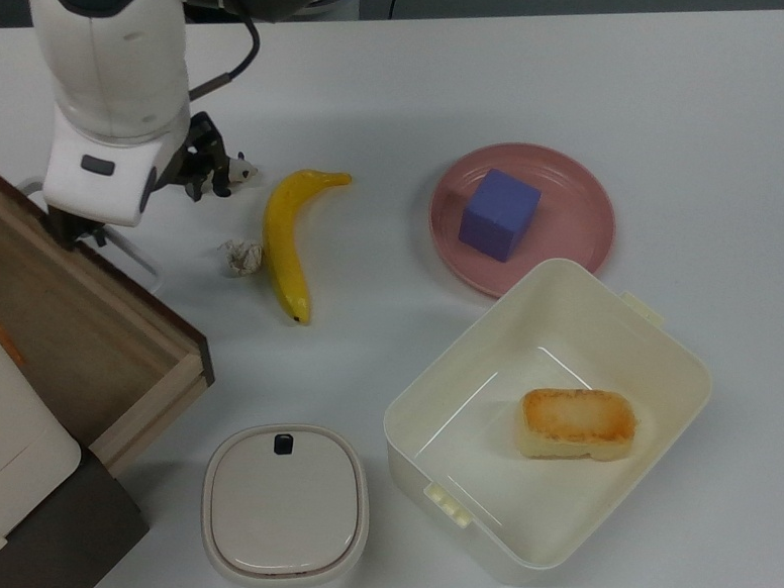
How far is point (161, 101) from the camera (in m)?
0.570
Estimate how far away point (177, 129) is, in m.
0.613
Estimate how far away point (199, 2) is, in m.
0.582
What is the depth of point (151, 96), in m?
0.548
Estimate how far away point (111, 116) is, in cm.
56.4
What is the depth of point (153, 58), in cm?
51.5
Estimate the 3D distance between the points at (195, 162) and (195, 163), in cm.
0.1
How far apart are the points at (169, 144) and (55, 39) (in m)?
0.124
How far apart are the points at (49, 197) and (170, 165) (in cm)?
10.3
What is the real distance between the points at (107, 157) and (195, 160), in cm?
18.2
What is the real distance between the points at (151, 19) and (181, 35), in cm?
4.4
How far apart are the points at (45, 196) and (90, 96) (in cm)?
9.1
